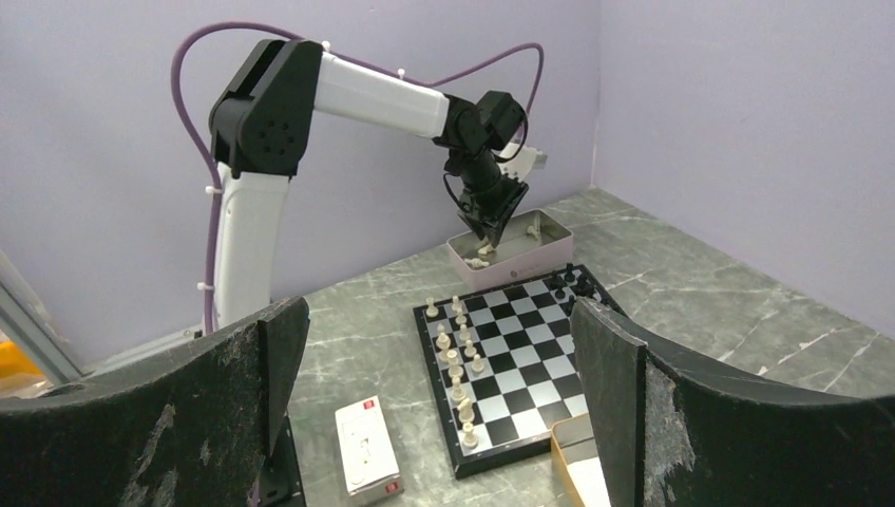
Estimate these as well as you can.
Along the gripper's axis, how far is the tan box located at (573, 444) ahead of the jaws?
7.7 centimetres more.

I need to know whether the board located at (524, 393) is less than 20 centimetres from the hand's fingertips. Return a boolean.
False

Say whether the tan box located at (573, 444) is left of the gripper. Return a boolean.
False

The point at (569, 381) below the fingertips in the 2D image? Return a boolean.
True.

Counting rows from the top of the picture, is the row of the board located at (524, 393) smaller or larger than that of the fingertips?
The row number is larger for the board located at (524, 393).

